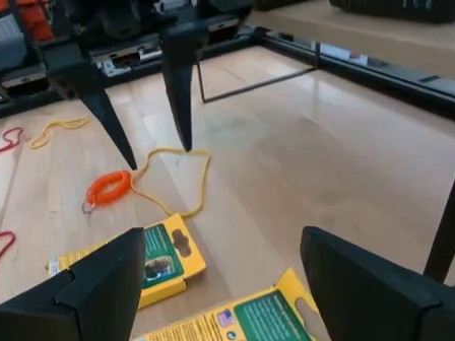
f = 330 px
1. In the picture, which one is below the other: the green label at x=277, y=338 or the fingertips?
the green label at x=277, y=338
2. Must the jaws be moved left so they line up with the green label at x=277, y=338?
no
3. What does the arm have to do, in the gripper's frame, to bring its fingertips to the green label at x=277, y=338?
0.040 metres right, then 0.096 metres down, then 0.054 metres forward
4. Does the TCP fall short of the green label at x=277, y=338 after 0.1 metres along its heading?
no
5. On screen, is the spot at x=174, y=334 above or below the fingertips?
below
